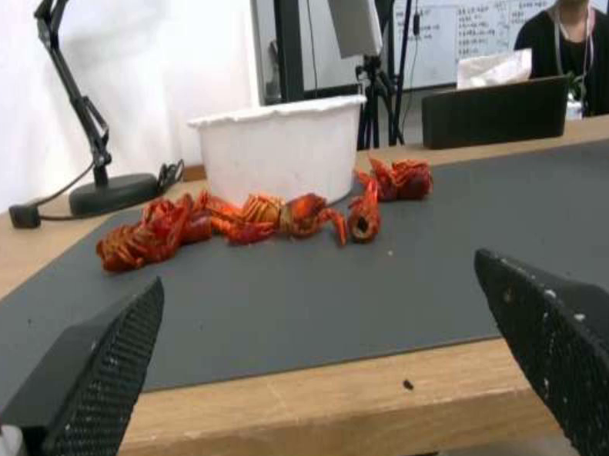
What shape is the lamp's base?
The lamp's base is round and flat, like a disc.
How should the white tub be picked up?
Grip it by its rim
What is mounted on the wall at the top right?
A whiteboard with writing on it
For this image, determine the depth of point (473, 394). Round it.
about 16 cm
